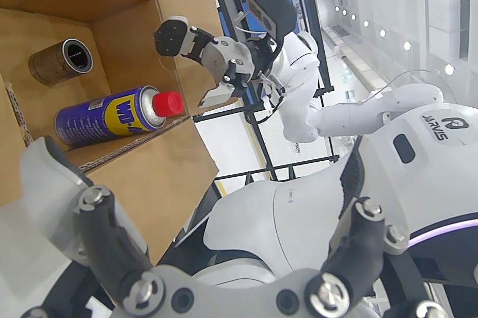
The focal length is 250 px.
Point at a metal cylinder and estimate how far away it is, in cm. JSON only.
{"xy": [67, 59], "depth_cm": 32.8}
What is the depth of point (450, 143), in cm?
33.7
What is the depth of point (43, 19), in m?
0.38
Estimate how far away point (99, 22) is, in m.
0.47
